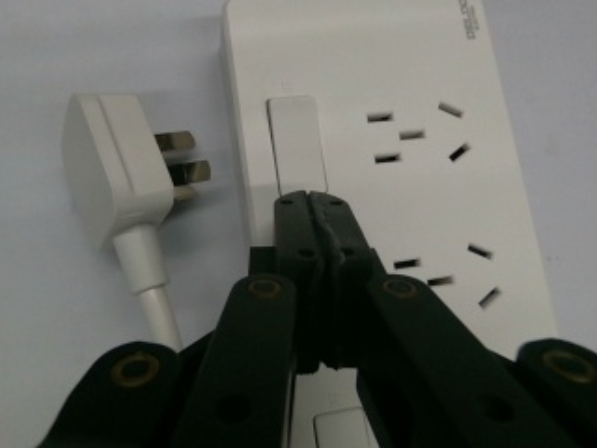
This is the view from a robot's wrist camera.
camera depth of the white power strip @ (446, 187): 12 cm
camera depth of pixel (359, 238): 8 cm
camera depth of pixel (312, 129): 12 cm
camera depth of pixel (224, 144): 14 cm
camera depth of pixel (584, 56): 17 cm
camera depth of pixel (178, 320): 13 cm
